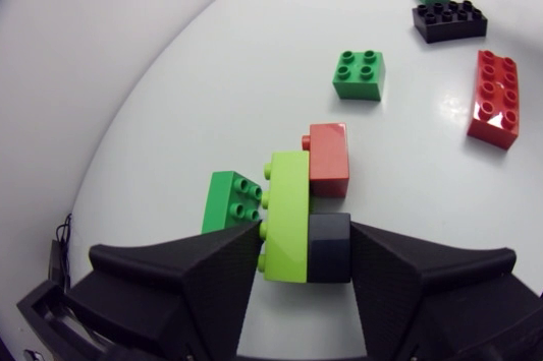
Operator: How far does the camera sit from the lime brick located at (x=285, y=199) in m?
Robot: 0.109 meters
Operator: How wide does the hand have to open to take the lime brick located at (x=285, y=199) in m?
Robot: 0.019 meters
Operator: What's the camera depth reading for the small green brick located at (x=358, y=81) in m?
Robot: 0.140 meters
